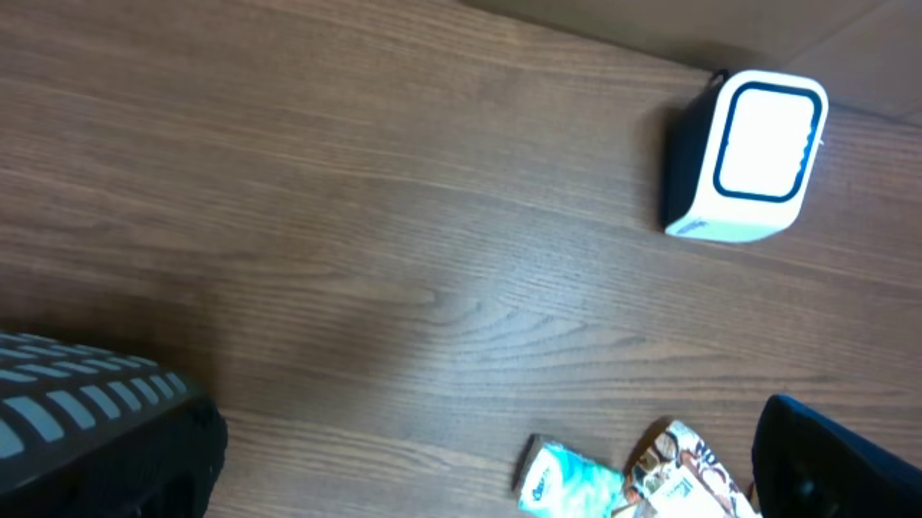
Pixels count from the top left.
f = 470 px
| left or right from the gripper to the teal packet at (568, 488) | right |
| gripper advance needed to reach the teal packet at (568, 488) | 176 millimeters |
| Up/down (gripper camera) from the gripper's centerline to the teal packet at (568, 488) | down |
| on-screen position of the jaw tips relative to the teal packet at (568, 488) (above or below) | above |
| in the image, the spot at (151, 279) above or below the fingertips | above |
